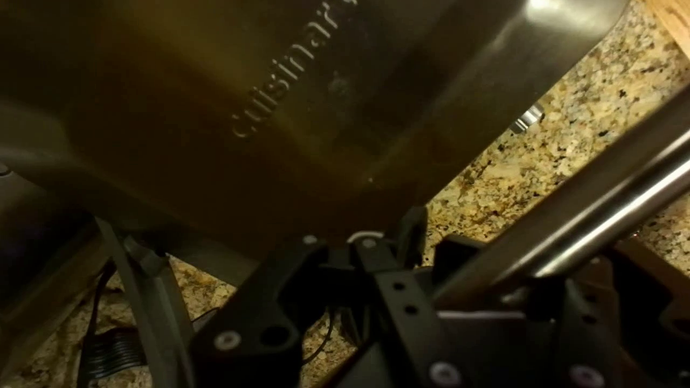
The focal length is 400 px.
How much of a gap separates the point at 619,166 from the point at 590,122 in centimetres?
33.2

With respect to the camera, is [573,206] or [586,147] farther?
[586,147]

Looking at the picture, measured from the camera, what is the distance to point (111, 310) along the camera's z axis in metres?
0.50

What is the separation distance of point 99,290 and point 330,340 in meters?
0.29

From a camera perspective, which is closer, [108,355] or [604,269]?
[604,269]

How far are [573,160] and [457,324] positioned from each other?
0.36 metres

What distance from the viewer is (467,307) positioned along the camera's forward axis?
4.07 inches

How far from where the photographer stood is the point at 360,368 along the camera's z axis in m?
0.08

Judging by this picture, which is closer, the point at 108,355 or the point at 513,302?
the point at 513,302

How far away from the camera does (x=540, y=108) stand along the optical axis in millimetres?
358

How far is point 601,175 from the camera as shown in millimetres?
94

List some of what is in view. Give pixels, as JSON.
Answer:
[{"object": "lid", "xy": [334, 91]}]

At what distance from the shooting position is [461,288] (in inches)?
4.15

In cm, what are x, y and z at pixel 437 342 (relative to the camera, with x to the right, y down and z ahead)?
(1.7, 2.8, 7.6)

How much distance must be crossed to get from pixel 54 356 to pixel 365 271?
1.703 ft

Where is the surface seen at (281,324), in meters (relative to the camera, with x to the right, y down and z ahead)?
(-0.016, 0.031, 0.094)

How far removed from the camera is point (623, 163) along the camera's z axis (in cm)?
9.1

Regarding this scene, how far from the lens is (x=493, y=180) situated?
15.88 inches
